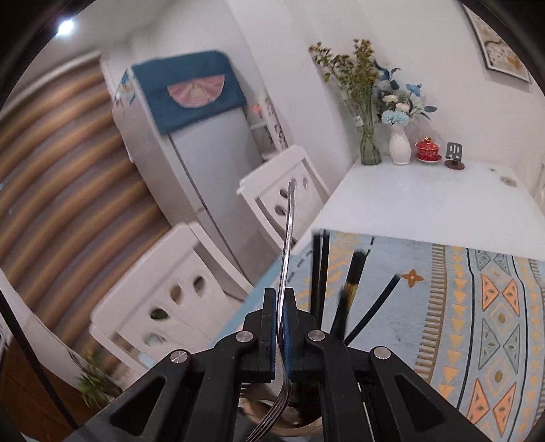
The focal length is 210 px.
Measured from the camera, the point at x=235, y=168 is 41.1 inches away.
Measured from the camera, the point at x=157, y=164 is 33.7 inches away.
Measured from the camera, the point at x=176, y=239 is 17.2 inches away.
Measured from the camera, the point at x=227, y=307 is 20.2 inches away.
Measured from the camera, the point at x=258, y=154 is 45.1 inches away.
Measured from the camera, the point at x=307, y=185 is 29.3 inches away.
